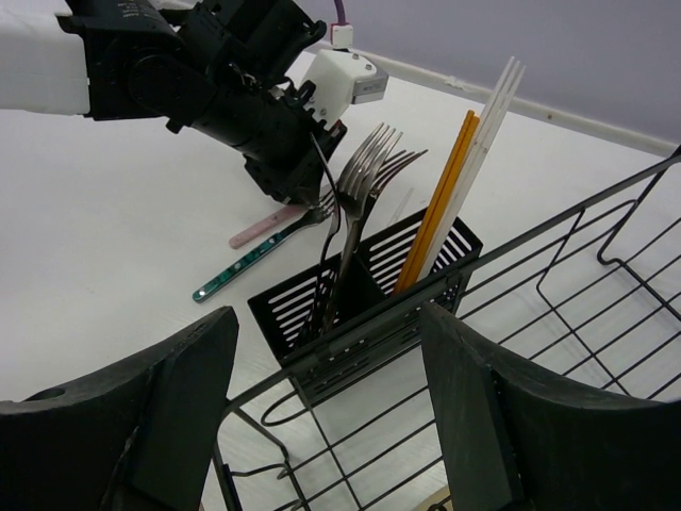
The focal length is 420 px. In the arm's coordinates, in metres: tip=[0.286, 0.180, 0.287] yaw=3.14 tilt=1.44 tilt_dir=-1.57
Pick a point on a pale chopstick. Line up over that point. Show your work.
Pale chopstick: at (500, 103)
Where the gripper would land: (348, 441)
Error right in the picture: about 0.101 m
Error up in the picture: about 0.150 m
Picture right, in the arm's axes = (cos(yaw), sin(yaw)) = (cos(3.14), sin(3.14)) = (-1.000, 0.002)
Picture up, in the arm's axes = (-sin(yaw), cos(yaw)) = (-0.002, -1.000)
Move = error right * picture right + error up * picture up = 0.101 * (-1.000, 0.002) + 0.150 * (-0.002, -1.000) = (-0.101, -0.150) m
Target = tip + move = (0.286, 0.180) + (-0.101, -0.150) = (0.185, 0.030) m
Distance to move = sqrt((-0.101)^2 + (-0.150)^2) = 0.181 m
Already lined up (within 0.02 m)? 0.181 >= 0.02, so no
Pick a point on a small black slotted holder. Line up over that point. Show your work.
Small black slotted holder: at (372, 343)
Where the gripper would land: (348, 441)
Error right in the picture: about 0.021 m
Error up in the picture: about 0.046 m
Picture right, in the arm's axes = (cos(yaw), sin(yaw)) = (cos(3.14), sin(3.14)) = (-1.000, 0.002)
Picture up, in the arm's axes = (-sin(yaw), cos(yaw)) = (-0.002, -1.000)
Move = error right * picture right + error up * picture up = 0.021 * (-1.000, 0.002) + 0.046 * (-0.002, -1.000) = (-0.021, -0.046) m
Target = tip + move = (0.286, 0.180) + (-0.021, -0.046) = (0.265, 0.134) m
Distance to move = sqrt((-0.021)^2 + (-0.046)^2) = 0.051 m
Already lined up (within 0.02 m)? 0.051 >= 0.02, so no
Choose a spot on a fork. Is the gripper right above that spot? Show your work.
Fork: at (315, 215)
Where the gripper would land: (348, 441)
Error right in the picture: about -0.035 m
Error up in the picture: about 0.241 m
Picture right, in the arm's axes = (cos(yaw), sin(yaw)) = (cos(3.14), sin(3.14)) = (-1.000, 0.002)
Picture up, in the arm's axes = (-sin(yaw), cos(yaw)) = (-0.002, -1.000)
Move = error right * picture right + error up * picture up = -0.035 * (-1.000, 0.002) + 0.241 * (-0.002, -1.000) = (0.035, -0.241) m
Target = tip + move = (0.286, 0.180) + (0.035, -0.241) = (0.321, -0.061) m
Distance to move = sqrt(0.035^2 + (-0.241)^2) = 0.244 m
Lined up (within 0.02 m)? 0.244 >= 0.02, so no
